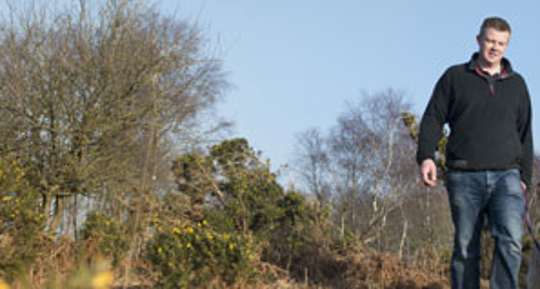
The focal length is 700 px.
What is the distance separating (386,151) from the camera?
92.7 feet

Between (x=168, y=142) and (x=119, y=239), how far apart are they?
6673 mm

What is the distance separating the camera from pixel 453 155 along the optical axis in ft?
19.9

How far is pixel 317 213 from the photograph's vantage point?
9339 millimetres

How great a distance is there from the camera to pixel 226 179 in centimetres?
1150

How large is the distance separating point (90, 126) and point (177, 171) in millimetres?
2077

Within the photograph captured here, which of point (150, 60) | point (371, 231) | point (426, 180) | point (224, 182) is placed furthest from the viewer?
point (371, 231)

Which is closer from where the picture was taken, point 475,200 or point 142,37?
point 475,200

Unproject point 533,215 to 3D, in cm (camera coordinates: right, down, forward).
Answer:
(815, 220, 2094)

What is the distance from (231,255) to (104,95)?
6901 millimetres

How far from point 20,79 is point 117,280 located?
6343mm

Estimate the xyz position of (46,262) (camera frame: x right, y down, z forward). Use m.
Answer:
(-2.25, 1.20, 7.41)

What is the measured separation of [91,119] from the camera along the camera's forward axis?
12.4 metres

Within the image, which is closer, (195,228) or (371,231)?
(195,228)

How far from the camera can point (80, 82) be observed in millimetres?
12660

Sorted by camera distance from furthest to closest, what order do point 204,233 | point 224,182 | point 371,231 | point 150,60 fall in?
point 371,231 > point 150,60 > point 224,182 > point 204,233

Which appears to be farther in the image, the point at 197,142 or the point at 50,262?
the point at 197,142

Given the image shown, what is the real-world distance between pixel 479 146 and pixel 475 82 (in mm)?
586

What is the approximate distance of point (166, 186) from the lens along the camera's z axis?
13864 millimetres

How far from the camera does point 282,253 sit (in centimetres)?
901

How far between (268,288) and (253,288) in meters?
0.25

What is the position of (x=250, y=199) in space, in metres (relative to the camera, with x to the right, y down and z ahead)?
(-0.26, 0.75, 9.74)

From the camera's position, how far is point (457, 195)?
6013 mm
